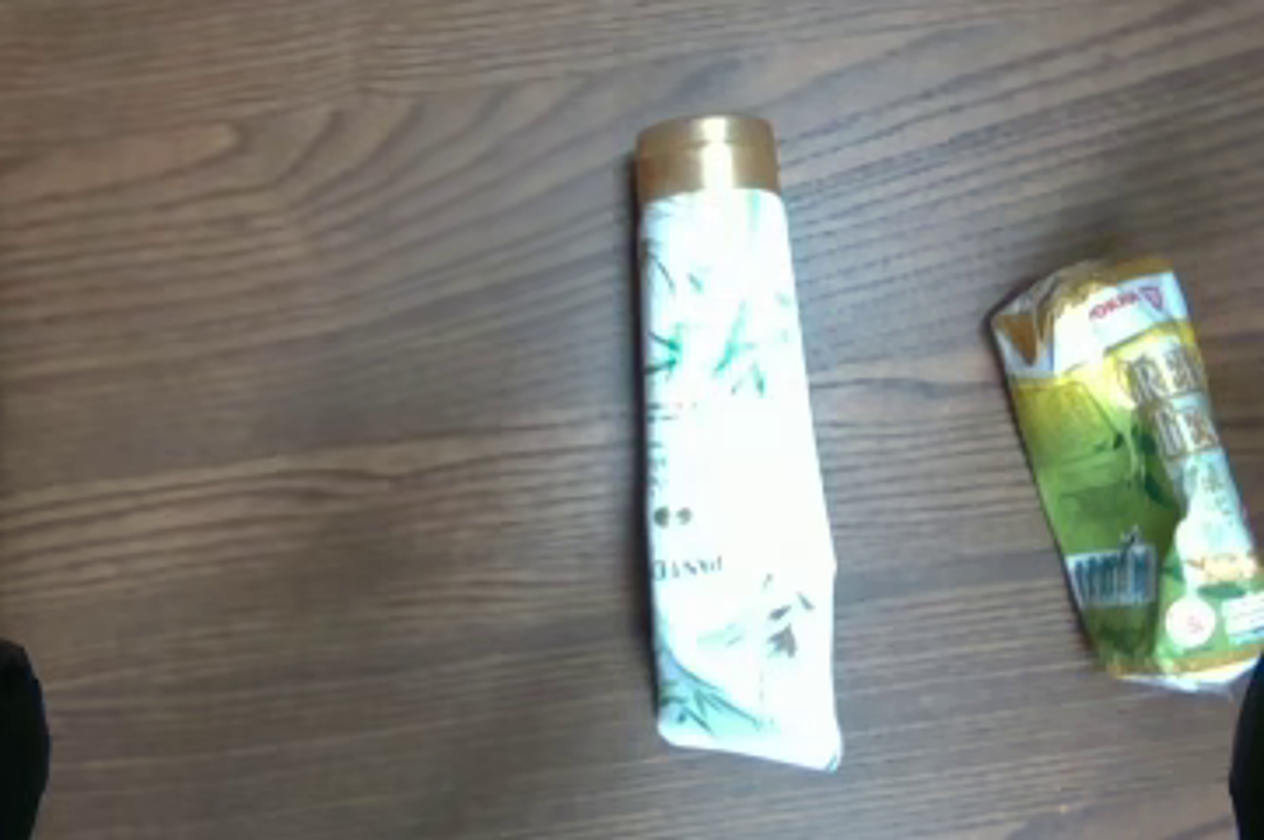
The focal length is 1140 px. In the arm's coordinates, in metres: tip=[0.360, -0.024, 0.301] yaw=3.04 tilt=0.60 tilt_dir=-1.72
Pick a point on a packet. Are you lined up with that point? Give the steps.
Packet: pixel (1185, 603)
Where the gripper would land, going straight down: (585, 528)
Offset right in the picture ≈ 0.184 m
Offset up in the picture ≈ -0.019 m
Picture right, in the arm's axes = (cos(yaw), sin(yaw)) = (cos(3.04), sin(3.04)) = (-0.995, 0.101)
Picture up, in the arm's axes = (-sin(yaw), cos(yaw)) = (-0.101, -0.995)
Move = offset right × picture right + offset up × picture up = 0.184 × (-0.995, 0.101) + (-0.019) × (-0.101, -0.995) = (-0.181, 0.037) m
Target = tip + move = (0.360, -0.024) + (-0.181, 0.037) = (0.179, 0.013) m
Length of the move = √((-0.181)² + 0.037²) = 0.185 m
Lined up (within 0.02 m)? 0.185 ≥ 0.02, so no
